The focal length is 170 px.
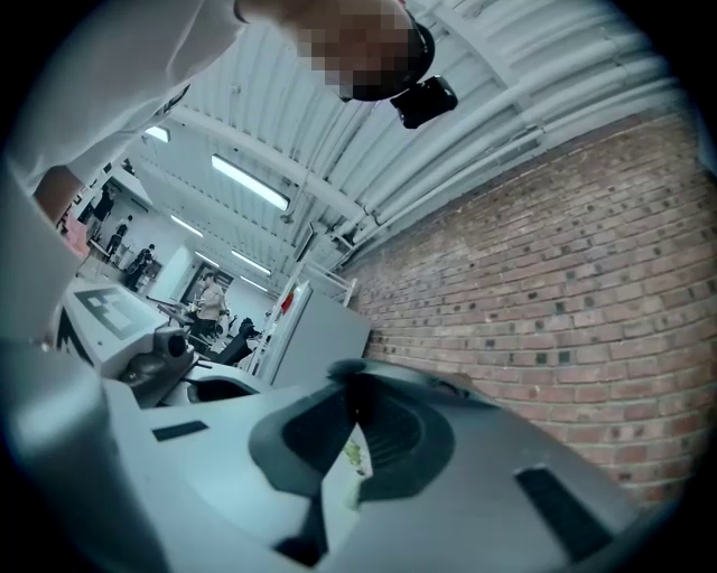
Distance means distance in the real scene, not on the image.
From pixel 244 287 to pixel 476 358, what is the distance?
5535 millimetres

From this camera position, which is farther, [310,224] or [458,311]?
[310,224]

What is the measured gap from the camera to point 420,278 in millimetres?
1135

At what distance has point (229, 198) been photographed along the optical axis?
2.65 meters

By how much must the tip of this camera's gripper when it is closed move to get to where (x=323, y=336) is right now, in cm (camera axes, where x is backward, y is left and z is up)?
(-91.2, 20.0, -26.4)

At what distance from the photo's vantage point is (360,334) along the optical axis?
1.16m

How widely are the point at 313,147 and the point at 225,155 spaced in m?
1.52

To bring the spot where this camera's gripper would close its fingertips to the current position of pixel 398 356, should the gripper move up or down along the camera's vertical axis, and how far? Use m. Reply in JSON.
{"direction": "down", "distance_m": 0.369}

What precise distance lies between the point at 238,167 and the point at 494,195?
2590mm

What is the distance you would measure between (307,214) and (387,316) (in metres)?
2.14

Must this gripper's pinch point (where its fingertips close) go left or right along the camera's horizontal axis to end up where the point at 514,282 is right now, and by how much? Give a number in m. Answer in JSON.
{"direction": "right", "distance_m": 0.692}

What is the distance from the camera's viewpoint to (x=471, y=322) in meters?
0.68

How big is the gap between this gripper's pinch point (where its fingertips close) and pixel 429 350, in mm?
828

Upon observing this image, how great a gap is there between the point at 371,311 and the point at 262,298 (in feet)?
14.52

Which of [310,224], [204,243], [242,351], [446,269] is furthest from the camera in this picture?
[204,243]

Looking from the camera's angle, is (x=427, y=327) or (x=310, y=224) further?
(x=310, y=224)

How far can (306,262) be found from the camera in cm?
168.0

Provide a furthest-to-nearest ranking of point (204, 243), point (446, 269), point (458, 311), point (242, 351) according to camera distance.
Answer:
point (204, 243), point (242, 351), point (446, 269), point (458, 311)

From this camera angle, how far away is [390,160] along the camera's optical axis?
1.47 meters

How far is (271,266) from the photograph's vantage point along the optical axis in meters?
4.39

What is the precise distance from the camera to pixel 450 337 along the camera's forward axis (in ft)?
2.40

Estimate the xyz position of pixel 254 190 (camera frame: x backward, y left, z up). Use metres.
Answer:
(-1.779, 1.273, 1.186)

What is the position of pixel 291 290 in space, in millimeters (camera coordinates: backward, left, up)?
(-1536, 608, -48)

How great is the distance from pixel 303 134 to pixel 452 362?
2.35m

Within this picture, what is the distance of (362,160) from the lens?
1.56 meters

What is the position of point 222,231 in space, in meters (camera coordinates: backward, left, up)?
(-3.736, 3.589, 1.453)

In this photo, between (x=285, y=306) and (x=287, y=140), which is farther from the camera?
(x=287, y=140)
